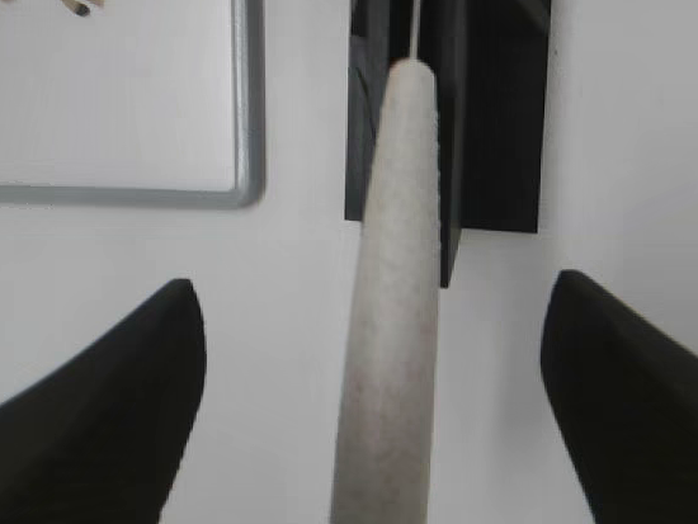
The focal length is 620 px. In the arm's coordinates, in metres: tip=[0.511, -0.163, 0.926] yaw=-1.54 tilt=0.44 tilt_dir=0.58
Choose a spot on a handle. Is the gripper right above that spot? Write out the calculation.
Handle: at (400, 334)
Going straight down, the gripper lands at: (375, 326)
Gap right in the picture ~ 0.006 m
Gap up in the picture ~ 0.000 m
Picture right, in the arm's axes = (cos(yaw), sin(yaw)) = (cos(-1.54), sin(-1.54)) = (0.031, -1.000)
Picture up, in the arm's axes = (-sin(yaw), cos(yaw)) = (1.000, 0.031)
Move = gap right * picture right + gap up * picture up = 0.006 * (0.031, -1.000) + 0.000 * (1.000, 0.031) = (0.000, -0.006) m
New position = tip + move = (0.511, -0.163) + (0.000, -0.006) = (0.511, -0.169) m
Length of the move = sqrt(0.000**2 + (-0.006)**2) = 0.006 m
Lined up (within 0.02 m)? 0.006 < 0.02, so yes
